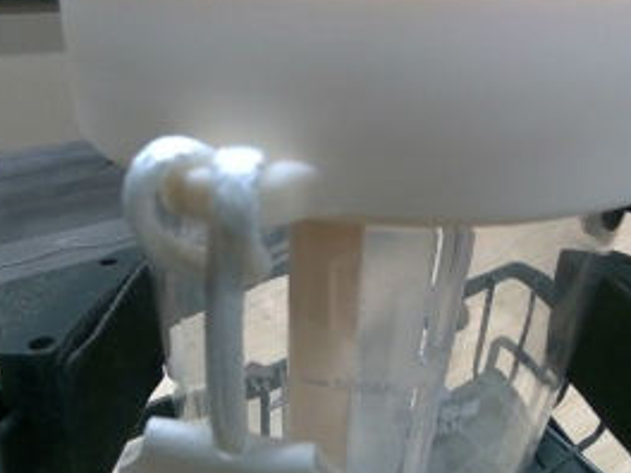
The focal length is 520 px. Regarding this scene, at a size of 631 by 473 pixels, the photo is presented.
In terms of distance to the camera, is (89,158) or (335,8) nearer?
(335,8)

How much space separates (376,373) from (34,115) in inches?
57.57

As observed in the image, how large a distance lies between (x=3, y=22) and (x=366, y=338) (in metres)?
1.40

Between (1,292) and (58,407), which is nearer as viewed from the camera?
(58,407)

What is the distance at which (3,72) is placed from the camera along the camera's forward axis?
47.81 inches

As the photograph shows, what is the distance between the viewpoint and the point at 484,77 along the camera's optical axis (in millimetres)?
47

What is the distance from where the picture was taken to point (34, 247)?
1521 mm

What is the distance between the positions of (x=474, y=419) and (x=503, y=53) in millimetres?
51

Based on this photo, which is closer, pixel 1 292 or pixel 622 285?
pixel 622 285

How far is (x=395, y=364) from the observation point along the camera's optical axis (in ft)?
0.22

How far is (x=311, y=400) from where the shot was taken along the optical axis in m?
0.07

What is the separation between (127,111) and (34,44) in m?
1.39

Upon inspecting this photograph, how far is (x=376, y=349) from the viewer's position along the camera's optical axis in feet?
0.21

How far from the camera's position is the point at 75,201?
1753 millimetres

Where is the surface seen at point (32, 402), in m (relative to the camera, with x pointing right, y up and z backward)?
(-0.036, -0.021, -0.066)

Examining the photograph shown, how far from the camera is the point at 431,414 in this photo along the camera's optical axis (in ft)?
0.23

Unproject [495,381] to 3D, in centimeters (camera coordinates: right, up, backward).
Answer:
(2.5, -2.0, -7.2)
